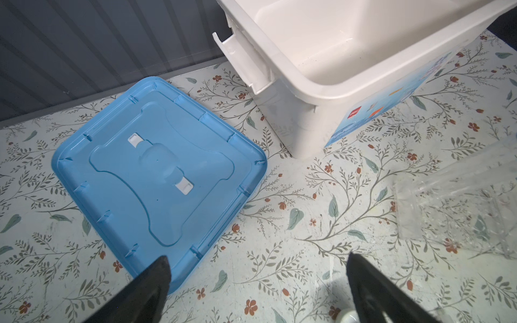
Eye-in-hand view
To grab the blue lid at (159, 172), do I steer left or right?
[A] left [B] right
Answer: A
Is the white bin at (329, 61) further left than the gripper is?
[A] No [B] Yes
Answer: A
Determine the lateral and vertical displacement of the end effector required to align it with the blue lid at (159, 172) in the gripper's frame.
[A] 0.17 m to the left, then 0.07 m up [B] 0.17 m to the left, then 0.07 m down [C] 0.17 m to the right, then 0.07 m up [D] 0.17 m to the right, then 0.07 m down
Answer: B
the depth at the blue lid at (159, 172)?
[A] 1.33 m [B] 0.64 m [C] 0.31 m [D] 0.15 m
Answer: C
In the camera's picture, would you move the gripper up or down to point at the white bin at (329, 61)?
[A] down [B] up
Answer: B
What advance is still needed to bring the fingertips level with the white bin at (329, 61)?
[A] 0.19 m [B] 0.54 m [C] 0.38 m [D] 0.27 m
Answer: C
